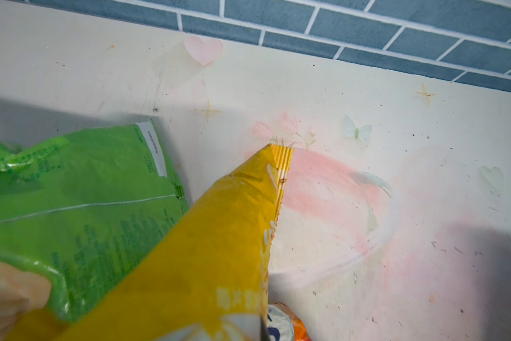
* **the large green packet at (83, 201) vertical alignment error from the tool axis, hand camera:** 0.9 in up
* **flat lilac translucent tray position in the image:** Not visible
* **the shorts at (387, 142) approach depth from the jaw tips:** No shorts in this image
